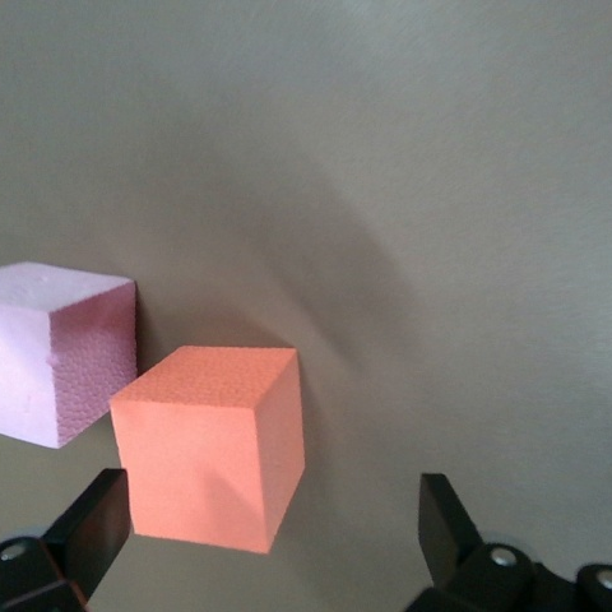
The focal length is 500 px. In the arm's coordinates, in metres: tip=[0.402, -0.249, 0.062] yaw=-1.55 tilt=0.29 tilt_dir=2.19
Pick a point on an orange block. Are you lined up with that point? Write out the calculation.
Orange block: at (214, 446)
Going straight down, the gripper lands at: (319, 408)
Offset right in the image ≈ -0.026 m
Offset up in the image ≈ 0.010 m, ignoring height (the point only appears below the landing spot because of the viewpoint)
Image right, in the arm's axes = (cos(yaw), sin(yaw)) = (cos(-1.55), sin(-1.55)) = (0.021, -1.000)
Image up, in the arm's axes = (-sin(yaw), cos(yaw)) = (1.000, 0.021)
Move = offset right · image right + offset up · image up = -0.026 · (0.021, -1.000) + 0.010 · (1.000, 0.021) = (0.009, 0.026) m
Goal = tip + move = (0.402, -0.249) + (0.009, 0.026) = (0.411, -0.223) m
Length of the move = √(0.009² + 0.026²) = 0.028 m
Lined up (within 0.02 m)? 0.028 ≥ 0.02, so no
